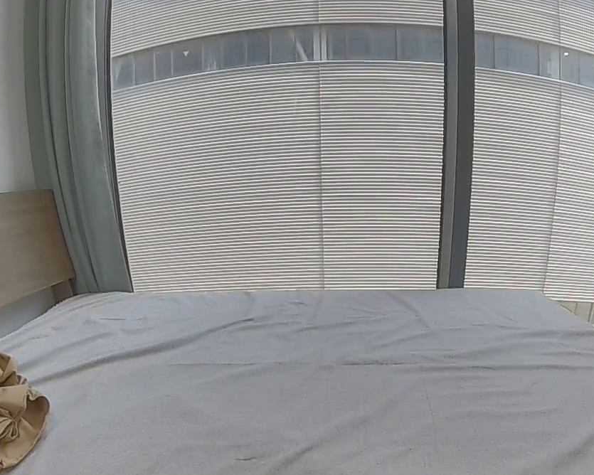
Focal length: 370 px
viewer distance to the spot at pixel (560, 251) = 1.32m.
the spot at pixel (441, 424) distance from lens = 0.49m.
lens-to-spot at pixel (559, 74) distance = 1.28m.
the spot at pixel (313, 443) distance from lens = 0.46m.
